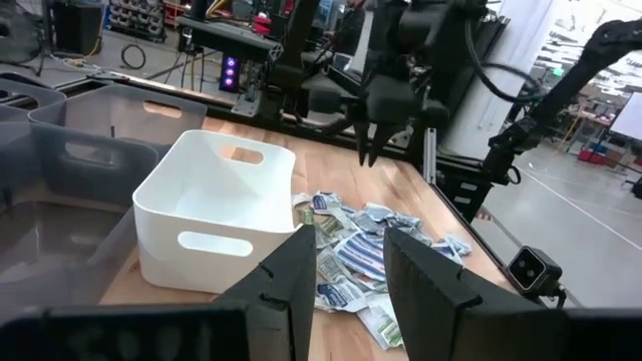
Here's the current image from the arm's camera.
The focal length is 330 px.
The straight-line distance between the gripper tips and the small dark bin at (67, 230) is 0.36 meters.
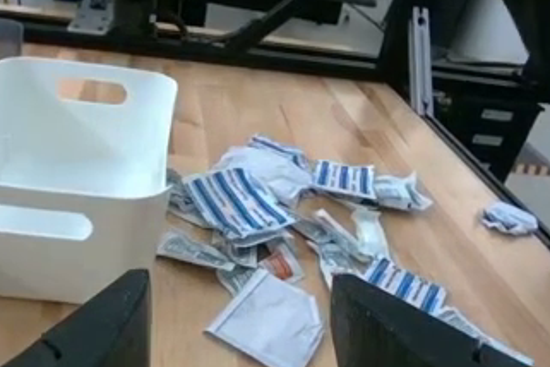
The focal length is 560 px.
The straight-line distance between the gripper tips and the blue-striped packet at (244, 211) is 0.31 meters.
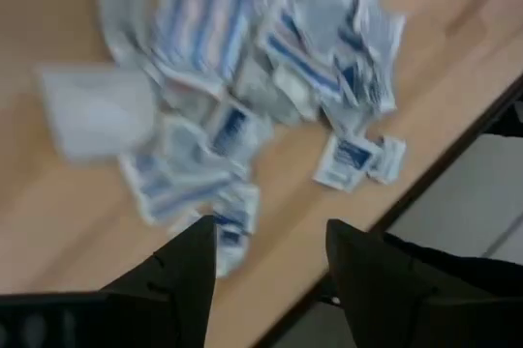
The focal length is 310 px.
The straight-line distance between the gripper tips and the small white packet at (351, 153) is 0.19 meters.
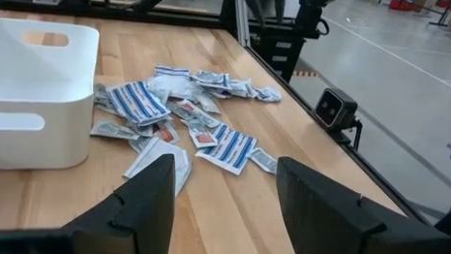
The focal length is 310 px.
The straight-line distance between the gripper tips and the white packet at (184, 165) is 0.24 meters.
